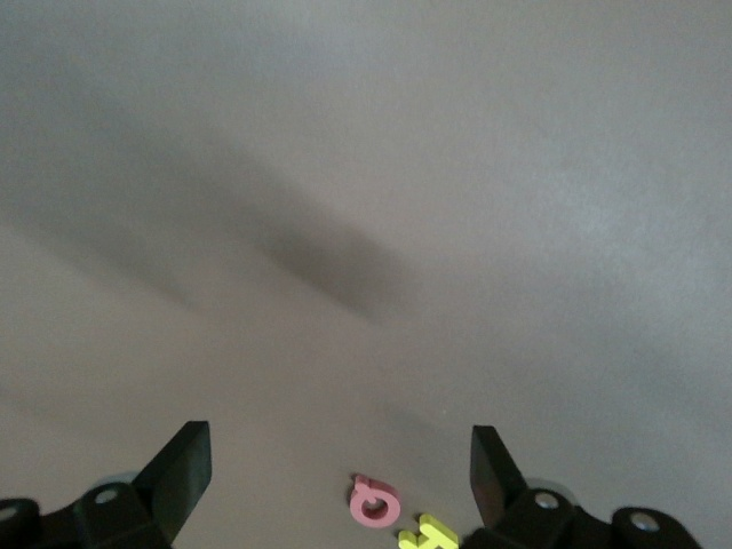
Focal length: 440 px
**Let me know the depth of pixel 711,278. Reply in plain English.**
Pixel 711,278 lies at roughly 23.0 cm from the camera.

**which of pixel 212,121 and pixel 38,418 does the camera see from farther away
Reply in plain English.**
Checking pixel 212,121 against pixel 38,418, the farther from the camera turns out to be pixel 38,418.

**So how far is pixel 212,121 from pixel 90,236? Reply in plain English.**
Between pixel 212,121 and pixel 90,236, the distance is 9.7 cm.

